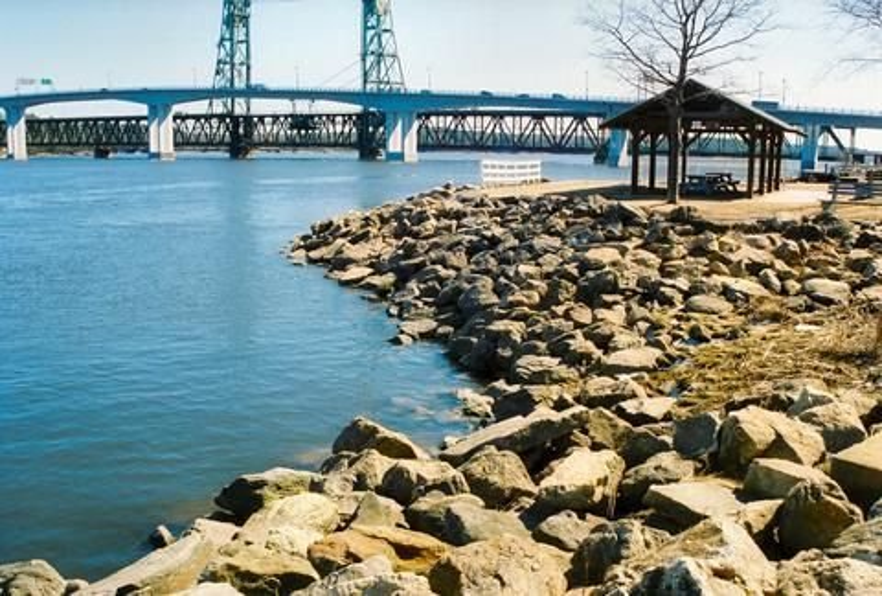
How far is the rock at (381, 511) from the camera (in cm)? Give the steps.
Edges: (352, 519), (405, 520)
Actual size ~ 37.3 cm
Size in pixels = sqrt((405 - 352)**2 + (520 - 519)**2) = 53 px
Focal length ~ 1030 px
Depth = focal length * actual size / size in pixels = 1030 * 37.3 / 53 = 724.9 cm
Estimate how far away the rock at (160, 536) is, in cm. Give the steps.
Edges: (150, 545), (170, 529)
Actual size ~ 21.8 cm
Size in pixels = sqrt((170 - 150)**2 + (545 - 529)**2) = 26 px
Depth = focal length * actual size / size in pixels = 1030 * 21.8 / 26 = 863.6 cm
